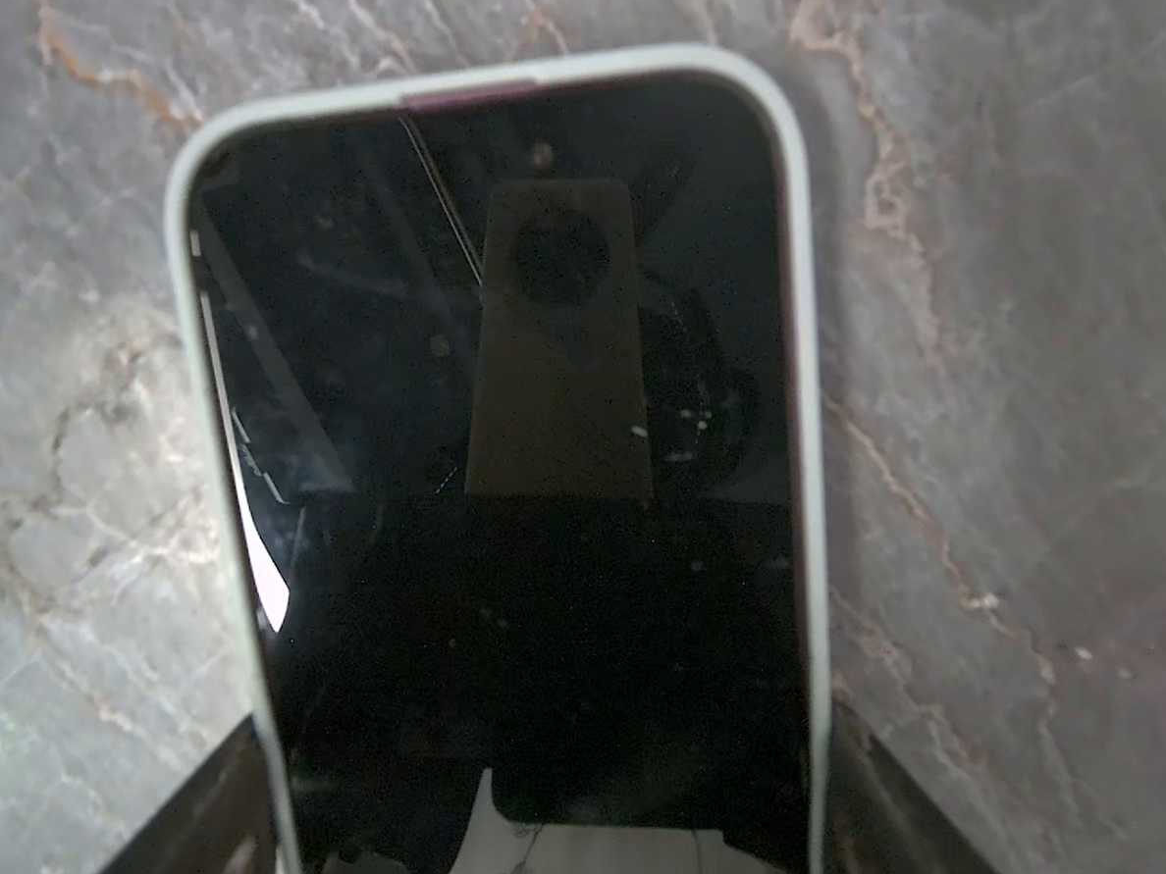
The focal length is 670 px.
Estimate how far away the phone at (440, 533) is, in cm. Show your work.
Physical size ≈ 8.3 cm
Edge pixels: (226, 549), (824, 507)
Size in pixels = √((824 - 226)² + (549 - 507)²) = 599 px
Distance = focal length × physical size / size in pixels = 670 × 8.3 / 599 = 9.3 cm
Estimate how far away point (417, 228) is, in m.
0.086
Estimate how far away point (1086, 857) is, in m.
0.099
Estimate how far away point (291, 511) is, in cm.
9.2
